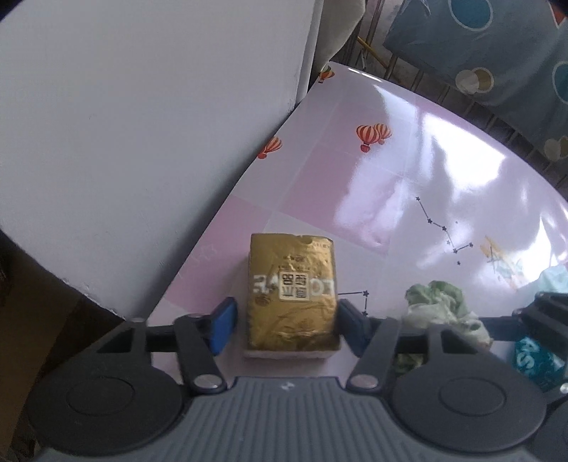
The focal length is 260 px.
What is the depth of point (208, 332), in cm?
9.7
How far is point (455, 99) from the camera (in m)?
0.990
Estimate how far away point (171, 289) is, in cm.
16.8
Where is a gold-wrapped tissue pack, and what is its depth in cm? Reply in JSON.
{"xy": [293, 299], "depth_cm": 13.0}
